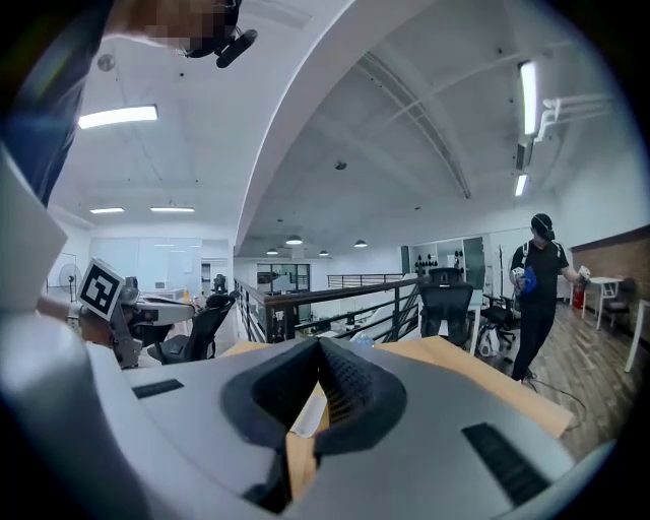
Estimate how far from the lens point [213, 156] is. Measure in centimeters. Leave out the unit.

231.3

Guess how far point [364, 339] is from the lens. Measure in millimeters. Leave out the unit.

487

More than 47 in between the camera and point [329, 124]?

yes

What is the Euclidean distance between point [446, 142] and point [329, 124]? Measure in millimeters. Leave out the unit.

2068

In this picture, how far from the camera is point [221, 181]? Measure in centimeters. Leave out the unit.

312.4

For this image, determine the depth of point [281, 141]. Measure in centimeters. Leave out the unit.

96.3

